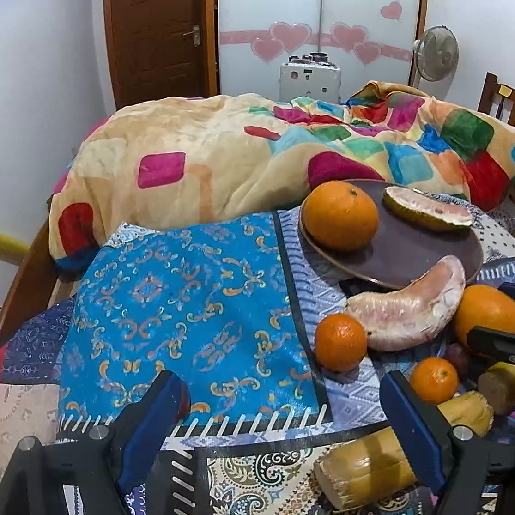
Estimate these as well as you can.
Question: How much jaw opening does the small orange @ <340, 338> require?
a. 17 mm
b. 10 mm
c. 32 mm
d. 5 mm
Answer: c.

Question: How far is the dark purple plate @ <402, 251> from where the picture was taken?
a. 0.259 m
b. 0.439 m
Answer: a.

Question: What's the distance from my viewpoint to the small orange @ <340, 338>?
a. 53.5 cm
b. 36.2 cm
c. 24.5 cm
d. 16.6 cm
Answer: d.

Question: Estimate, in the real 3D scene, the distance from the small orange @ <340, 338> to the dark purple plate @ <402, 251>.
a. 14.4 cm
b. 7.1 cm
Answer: a.

